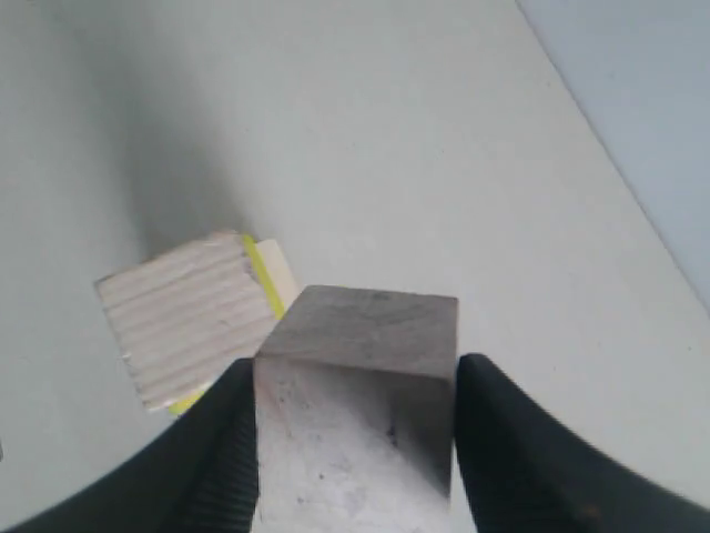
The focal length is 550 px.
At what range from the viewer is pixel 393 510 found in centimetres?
10.3

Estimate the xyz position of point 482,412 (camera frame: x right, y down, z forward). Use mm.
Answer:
(23, 30, 98)

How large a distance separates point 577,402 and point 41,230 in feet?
1.29

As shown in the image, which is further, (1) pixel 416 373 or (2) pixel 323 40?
(2) pixel 323 40

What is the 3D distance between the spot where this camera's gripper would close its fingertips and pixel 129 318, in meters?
0.10

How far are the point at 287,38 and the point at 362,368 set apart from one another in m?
0.38

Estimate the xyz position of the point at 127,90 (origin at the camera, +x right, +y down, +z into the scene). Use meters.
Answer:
(-0.163, -0.112, 0.397)

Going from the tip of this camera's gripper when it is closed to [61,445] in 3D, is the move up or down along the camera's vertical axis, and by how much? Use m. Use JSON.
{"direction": "down", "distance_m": 0.091}

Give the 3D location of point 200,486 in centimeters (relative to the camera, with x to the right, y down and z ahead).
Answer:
(-2.1, 3.3, 7.5)

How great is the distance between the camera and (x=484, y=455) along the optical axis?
98 millimetres

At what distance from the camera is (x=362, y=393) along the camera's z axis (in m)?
0.10

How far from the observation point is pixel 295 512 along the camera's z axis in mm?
107

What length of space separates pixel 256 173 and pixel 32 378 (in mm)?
197

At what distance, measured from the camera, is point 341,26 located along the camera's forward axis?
1.437 feet

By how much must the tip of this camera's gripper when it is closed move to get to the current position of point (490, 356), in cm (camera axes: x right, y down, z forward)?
(9.9, 4.8, 28.1)

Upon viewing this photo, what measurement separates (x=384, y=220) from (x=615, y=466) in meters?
0.34

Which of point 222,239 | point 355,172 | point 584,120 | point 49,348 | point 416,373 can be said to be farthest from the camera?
point 584,120

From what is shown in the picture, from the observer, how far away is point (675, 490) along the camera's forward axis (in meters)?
0.40

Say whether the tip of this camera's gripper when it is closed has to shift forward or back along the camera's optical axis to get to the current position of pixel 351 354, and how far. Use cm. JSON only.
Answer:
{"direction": "back", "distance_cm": 1.8}

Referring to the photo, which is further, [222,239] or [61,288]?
[61,288]

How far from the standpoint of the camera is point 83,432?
1.139 ft

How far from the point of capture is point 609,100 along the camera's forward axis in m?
0.42

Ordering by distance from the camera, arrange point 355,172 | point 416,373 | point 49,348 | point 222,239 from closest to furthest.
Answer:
point 416,373
point 222,239
point 49,348
point 355,172

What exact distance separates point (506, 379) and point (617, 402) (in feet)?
1.19

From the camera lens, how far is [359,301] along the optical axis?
0.13 m

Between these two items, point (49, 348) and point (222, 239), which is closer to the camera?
point (222, 239)

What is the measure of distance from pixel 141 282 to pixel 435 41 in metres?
0.35
